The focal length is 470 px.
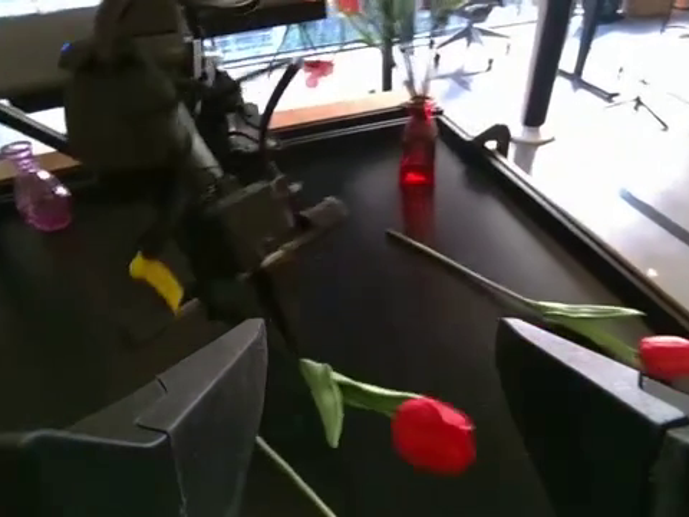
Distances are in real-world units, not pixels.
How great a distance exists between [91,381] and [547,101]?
8.644 feet

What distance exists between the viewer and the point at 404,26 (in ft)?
1.695

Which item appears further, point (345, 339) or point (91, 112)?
point (345, 339)

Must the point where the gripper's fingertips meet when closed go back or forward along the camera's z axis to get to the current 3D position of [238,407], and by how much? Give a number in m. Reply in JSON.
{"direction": "back", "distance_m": 0.025}

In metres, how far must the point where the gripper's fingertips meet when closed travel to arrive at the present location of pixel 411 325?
0.361

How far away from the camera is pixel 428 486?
343 millimetres

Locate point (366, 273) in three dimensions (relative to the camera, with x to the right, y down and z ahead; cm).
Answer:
(2.5, 1.7, 52.3)

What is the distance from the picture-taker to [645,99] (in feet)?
9.322

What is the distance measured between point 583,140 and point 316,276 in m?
2.492

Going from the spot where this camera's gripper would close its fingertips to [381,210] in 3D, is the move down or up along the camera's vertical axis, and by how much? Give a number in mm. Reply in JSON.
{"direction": "up", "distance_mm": 82}

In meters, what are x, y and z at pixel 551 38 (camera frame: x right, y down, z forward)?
(1.009, -1.072, 2.255)

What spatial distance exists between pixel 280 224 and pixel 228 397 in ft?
0.762

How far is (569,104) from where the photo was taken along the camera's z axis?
2.867 metres

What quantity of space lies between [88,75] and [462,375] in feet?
1.176

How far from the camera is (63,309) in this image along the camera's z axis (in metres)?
0.501

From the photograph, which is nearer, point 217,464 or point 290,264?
point 217,464

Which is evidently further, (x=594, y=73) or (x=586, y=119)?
(x=594, y=73)

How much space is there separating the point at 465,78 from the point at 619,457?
138.15 inches

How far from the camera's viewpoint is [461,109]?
113.07 inches

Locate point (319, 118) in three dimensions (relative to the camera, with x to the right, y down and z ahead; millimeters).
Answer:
(-43, -238, 796)

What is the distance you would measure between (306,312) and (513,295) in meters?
0.216

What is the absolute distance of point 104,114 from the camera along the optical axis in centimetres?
25.1

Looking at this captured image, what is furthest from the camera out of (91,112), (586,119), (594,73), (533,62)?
(594,73)

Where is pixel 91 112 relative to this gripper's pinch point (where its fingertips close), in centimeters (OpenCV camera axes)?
(-14.8, -9.8, 14.2)

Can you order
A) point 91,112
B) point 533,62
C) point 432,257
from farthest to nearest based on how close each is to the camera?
point 533,62 > point 432,257 > point 91,112

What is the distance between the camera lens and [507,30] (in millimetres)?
3408

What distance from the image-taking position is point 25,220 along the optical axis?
0.636 m
